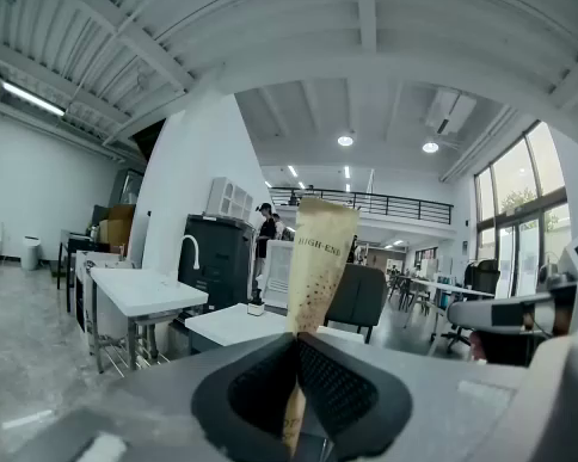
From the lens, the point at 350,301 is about 108 centimetres away.
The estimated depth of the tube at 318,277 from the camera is 11 centimetres.
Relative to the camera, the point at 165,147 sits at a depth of 199 centimetres.
